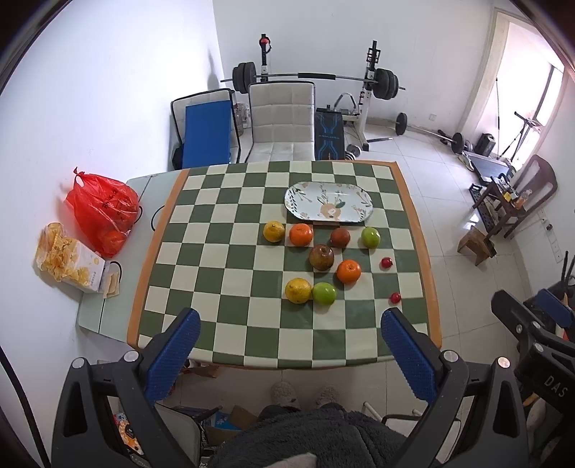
(1) How broad is the green apple near 324,293? (Unit: cm) Round it. Leave out the unit.
Solution: 6
(2) Before I pick it up, is the yellow citrus fruit near 298,289 wider than 5 centimetres?
Solution: yes
(3) Seen from the camera, which is farther off, the green apple near 324,293 or the patterned oval plate?
Solution: patterned oval plate
(4) Distance of the green apple near 324,293 relative to the red plastic bag near 104,205? (Unit: cm) Round it. Leave out the unit.
Solution: 73
